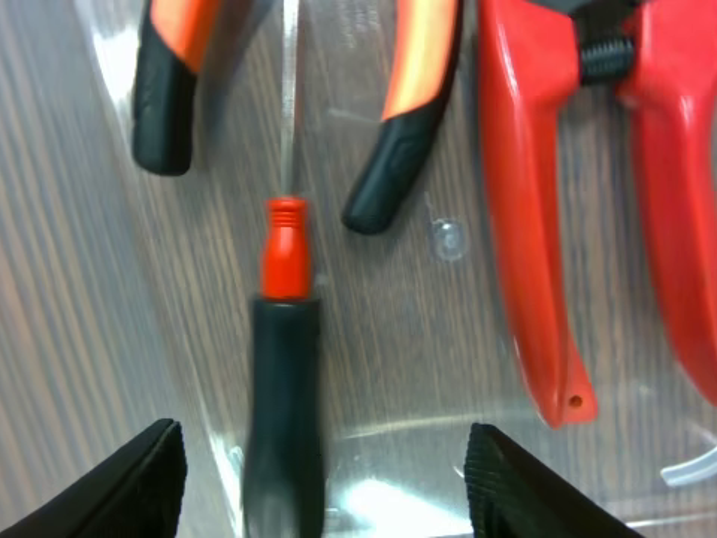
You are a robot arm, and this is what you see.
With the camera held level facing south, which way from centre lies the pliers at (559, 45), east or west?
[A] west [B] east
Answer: A
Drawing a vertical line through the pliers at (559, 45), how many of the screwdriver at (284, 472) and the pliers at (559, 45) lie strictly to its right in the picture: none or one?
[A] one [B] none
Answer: B
